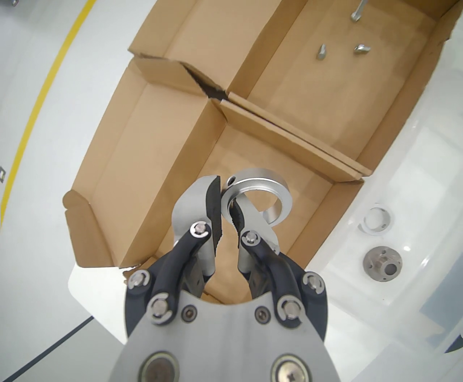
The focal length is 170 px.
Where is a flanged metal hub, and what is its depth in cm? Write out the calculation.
Location: (382, 262)
Edges: (374, 280), (390, 247)
Apparent size = √((390 - 374)² + (280 - 247)²) = 37 px
Real size ≈ 5.6 cm
Depth = focal length × real size / apparent size = 170 × 5.6 / 37 = 25.7 cm
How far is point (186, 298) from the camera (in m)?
0.063
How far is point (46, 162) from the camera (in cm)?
127.5
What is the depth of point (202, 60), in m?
0.264
